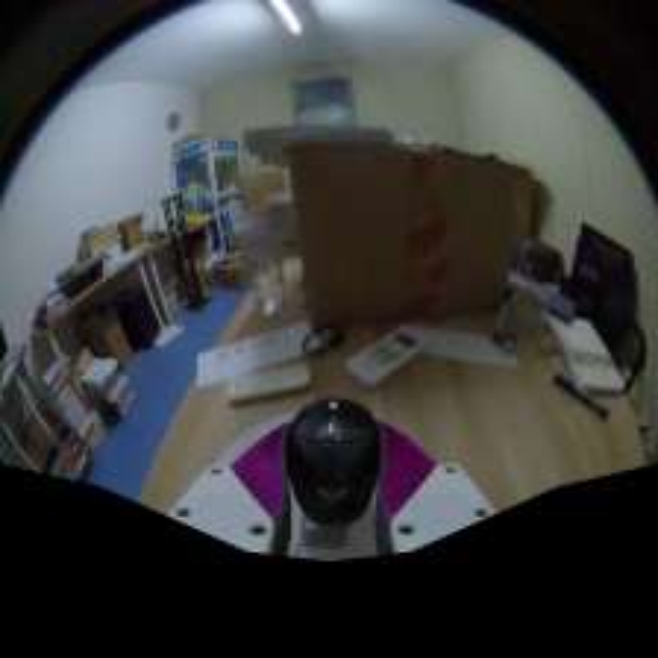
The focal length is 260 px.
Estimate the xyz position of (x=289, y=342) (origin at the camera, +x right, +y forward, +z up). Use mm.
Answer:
(-70, 447, -24)

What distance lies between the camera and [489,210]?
0.35 meters

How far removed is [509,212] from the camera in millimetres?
352

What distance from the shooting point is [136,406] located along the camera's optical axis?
46.77 inches

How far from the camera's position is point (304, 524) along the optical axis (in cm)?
18.5

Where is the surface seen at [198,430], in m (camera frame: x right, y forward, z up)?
(-0.175, 0.291, -0.136)

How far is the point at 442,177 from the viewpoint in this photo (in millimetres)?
322

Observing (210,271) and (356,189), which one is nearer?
(356,189)

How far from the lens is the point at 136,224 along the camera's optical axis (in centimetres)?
172.5

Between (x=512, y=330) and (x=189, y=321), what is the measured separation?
7.583ft

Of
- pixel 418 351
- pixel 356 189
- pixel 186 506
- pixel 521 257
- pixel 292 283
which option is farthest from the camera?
pixel 521 257

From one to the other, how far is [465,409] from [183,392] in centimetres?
148.9

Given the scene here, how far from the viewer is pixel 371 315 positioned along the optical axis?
0.45m

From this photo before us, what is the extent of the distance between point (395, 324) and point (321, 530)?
1.196 ft

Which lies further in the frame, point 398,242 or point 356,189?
point 398,242

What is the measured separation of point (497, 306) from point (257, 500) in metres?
0.56

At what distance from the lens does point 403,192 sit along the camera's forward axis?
33.6 centimetres

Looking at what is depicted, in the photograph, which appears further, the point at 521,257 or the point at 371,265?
the point at 521,257

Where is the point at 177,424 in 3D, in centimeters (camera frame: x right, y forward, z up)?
(-21.4, 29.7, -13.5)

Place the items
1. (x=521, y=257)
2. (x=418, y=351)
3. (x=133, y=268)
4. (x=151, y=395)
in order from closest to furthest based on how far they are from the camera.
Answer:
(x=418, y=351) < (x=151, y=395) < (x=521, y=257) < (x=133, y=268)

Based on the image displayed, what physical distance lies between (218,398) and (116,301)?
2.09 metres

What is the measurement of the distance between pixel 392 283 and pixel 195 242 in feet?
9.76

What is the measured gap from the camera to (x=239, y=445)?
0.27 m
